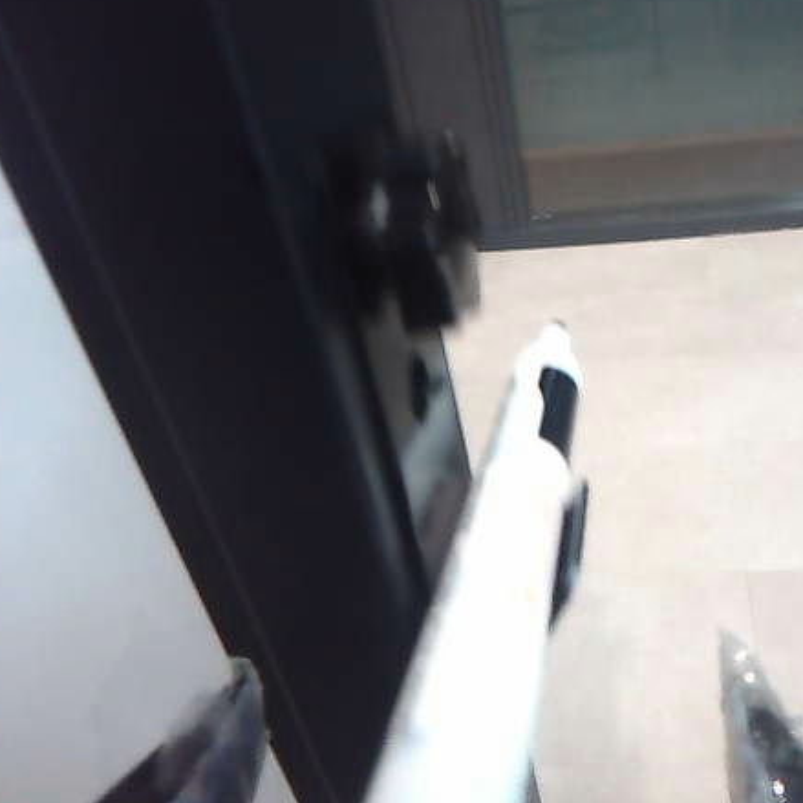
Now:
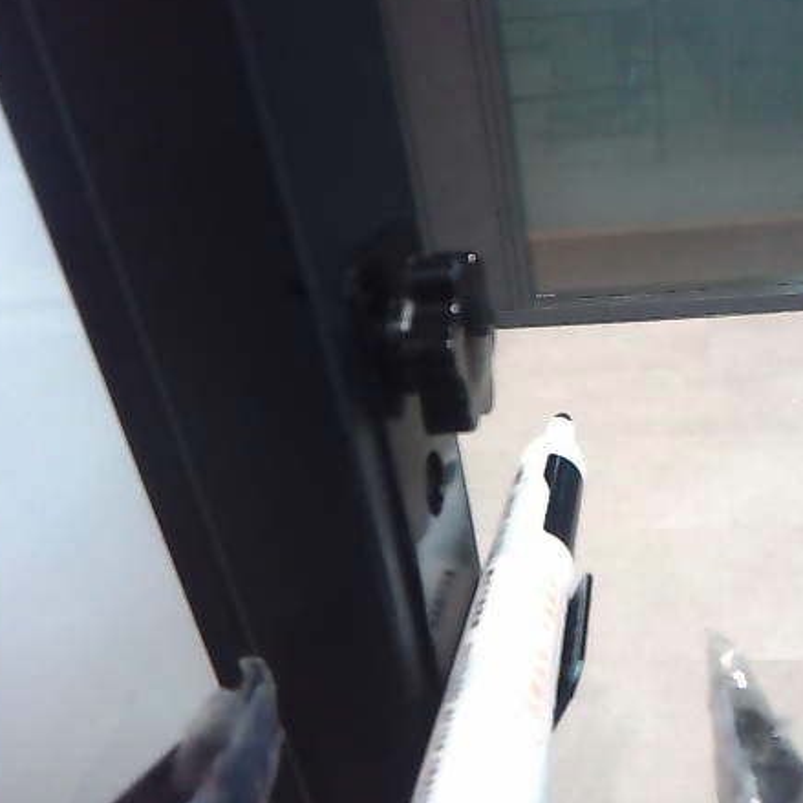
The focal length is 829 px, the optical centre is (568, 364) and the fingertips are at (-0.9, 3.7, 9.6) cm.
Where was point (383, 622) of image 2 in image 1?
[365, 532]
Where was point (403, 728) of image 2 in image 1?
[388, 640]
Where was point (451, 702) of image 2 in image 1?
[438, 606]
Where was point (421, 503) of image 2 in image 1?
[404, 409]
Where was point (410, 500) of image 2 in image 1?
[391, 406]
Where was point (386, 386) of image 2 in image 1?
[359, 281]
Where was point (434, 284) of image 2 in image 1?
[410, 174]
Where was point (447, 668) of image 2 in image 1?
[435, 576]
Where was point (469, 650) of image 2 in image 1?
[458, 554]
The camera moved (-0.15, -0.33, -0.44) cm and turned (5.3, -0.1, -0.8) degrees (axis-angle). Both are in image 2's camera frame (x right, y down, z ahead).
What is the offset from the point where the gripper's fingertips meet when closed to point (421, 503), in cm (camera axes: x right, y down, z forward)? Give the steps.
Match in image 1: (404, 409)
Lens distortion: small
Corrected for the turn = (404, 409) rotated by (-5.3, 0.1, 0.8) degrees = (403, 484)
Disparity in y = 484 - 503 = -19 px
Pixels from centre = 484 - 364 = 120 px
Depth = (focal length * move down - pixels from centre * move ahead) / disparity = (829 * (-0.33) - 120 * (-0.44)) / (-19) = (-273.57 - (-52.8)) / (-19) = -220.77 / (-19) = 11.6 cm
Right of the camera = (x - centre x) * depth / focal length = (421 - 568) * 11.6 / 829 = -2.1 cm
Down from the camera = (y - centre y) * depth / focal length = (503 - 364) * 11.6 / 829 = 1.9 cm
From the fingertips = (right, down, depth) - fingertips = (-2.1, 1.9, 11.6) - (-0.9, 3.7, 9.6) = (-1.2, -1.8, 2.0) cm
Between the fingers? no
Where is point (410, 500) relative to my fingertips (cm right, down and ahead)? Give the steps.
Match in image 1: (391, 406)
Lens distortion: small
Corrected for the turn = (391, 406) rotated by (-5.3, 0.1, 0.8) degrees = (390, 481)
Disparity in x = 390 - 410 = -20 px
Pixels from centre = 390 - 568 = -178 px
Depth = (focal length * move right - pixels from centre * move ahead) / disparity = (829 * (-0.15) - (-178) * (-0.44)) / (-20) = (-124.35 - 78.32) / (-20) = -202.67 / (-20) = 10.1 cm
Right of the camera = (x - centre x) * depth / focal length = (410 - 568) * 10.1 / 829 = -1.9 cm
Down from the camera = (y - centre y) * depth / focal length = (500 - 364) * 10.1 / 829 = 1.7 cm
From the fingertips = (right, down, depth) - fingertips = (-1.9, 1.7, 10.1) - (-0.9, 3.7, 9.6) = (-1.0, -2.0, 0.5) cm
Between the fingers? no
